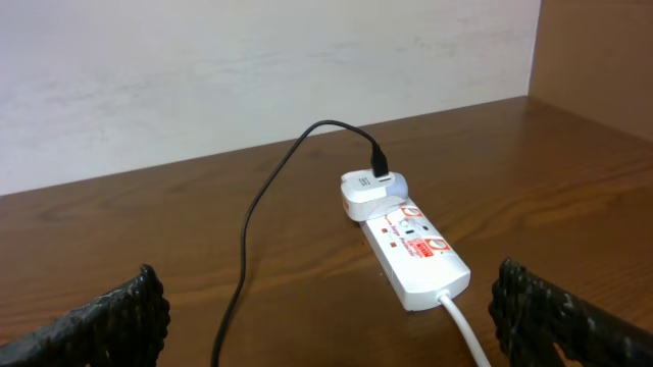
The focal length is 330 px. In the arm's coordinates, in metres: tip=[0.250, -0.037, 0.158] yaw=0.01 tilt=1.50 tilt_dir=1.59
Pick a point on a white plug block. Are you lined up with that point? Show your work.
White plug block: at (427, 271)
Going straight down, the gripper lands: below the image
Offset right in the image ≈ 0.068 m
Offset up in the image ≈ 0.143 m
Image right, in the arm's axes = (cos(yaw), sin(yaw)) = (cos(0.01), sin(0.01)) = (1.000, 0.010)
Image up, in the arm's axes = (-sin(yaw), cos(yaw)) = (-0.010, 1.000)
Move = offset right × image right + offset up × image up = 0.068 × (1.000, 0.010) + 0.143 × (-0.010, 1.000) = (0.067, 0.144) m
New position = tip + move = (0.250, -0.037) + (0.067, 0.144) = (0.317, 0.107) m
Length of the move = √(0.067² + 0.144²) = 0.159 m
Lined up (within 0.02 m)? 0.159 ≥ 0.02, so no
